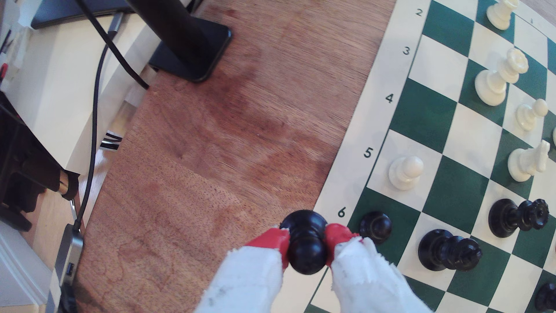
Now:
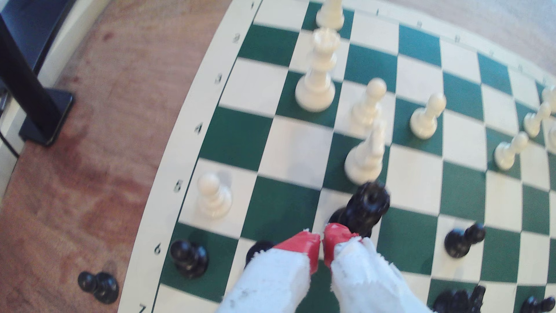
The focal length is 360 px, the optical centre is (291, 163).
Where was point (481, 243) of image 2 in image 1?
out of view
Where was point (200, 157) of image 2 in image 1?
[391, 128]
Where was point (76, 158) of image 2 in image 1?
[243, 102]
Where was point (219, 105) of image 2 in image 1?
[409, 79]
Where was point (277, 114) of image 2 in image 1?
[460, 101]
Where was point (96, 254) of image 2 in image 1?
[266, 210]
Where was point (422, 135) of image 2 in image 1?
out of view
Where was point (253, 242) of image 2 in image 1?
[431, 217]
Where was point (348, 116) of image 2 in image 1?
[513, 117]
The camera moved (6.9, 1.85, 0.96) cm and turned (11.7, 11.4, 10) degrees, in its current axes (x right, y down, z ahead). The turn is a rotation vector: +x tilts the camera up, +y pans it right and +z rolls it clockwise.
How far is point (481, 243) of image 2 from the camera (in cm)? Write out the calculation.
In image 1: out of view, so can't triangulate
Depth ≈ 19.1 cm
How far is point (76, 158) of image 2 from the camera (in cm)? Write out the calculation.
In image 1: (243, 102)
Lens distortion: too large to triangulate
Depth ≈ 19.7 cm
